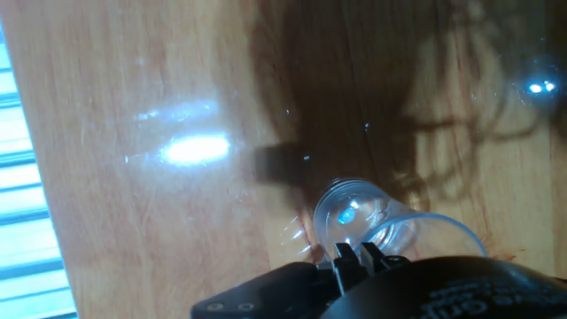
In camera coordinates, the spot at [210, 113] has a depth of 13 in.
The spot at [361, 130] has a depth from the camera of 14 in.
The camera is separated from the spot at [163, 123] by 13 in.
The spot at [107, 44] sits 12 in from the camera.
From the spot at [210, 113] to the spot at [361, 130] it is 5 in.
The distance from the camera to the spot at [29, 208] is 13 in.
